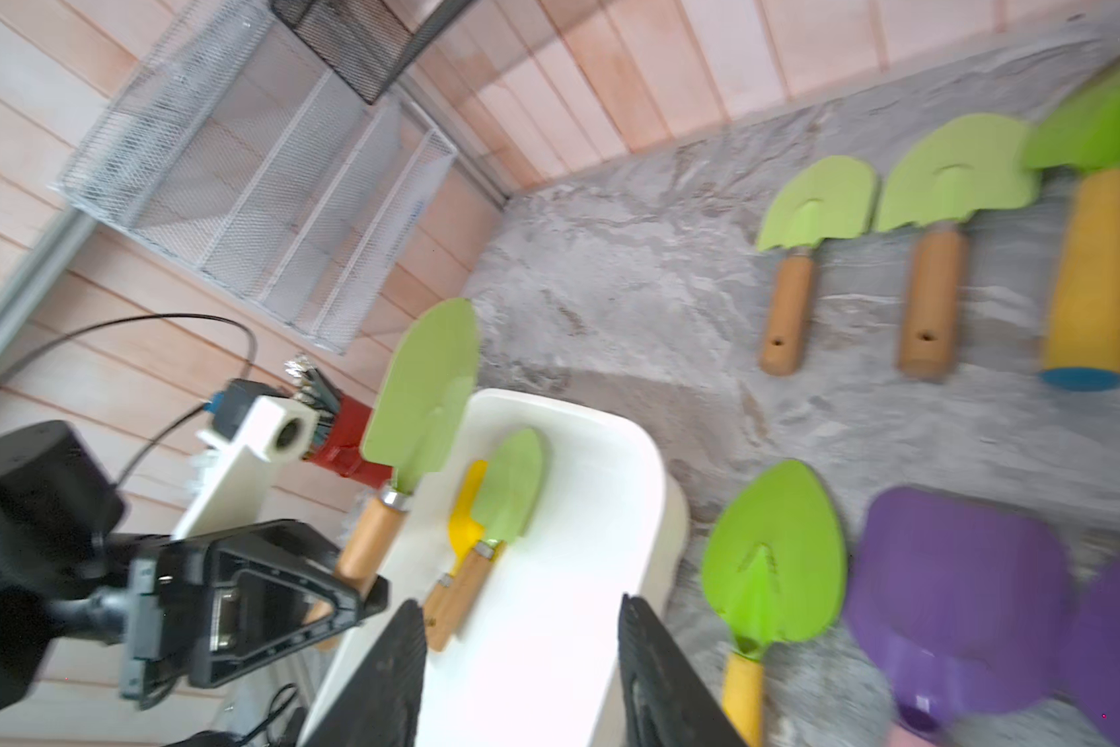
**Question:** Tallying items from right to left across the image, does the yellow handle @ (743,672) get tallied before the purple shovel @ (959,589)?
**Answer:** no

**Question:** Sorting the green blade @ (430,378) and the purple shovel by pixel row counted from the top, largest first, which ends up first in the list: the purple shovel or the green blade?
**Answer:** the purple shovel

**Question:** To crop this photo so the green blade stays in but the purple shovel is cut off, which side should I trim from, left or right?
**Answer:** right

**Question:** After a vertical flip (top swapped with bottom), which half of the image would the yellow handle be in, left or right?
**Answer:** right

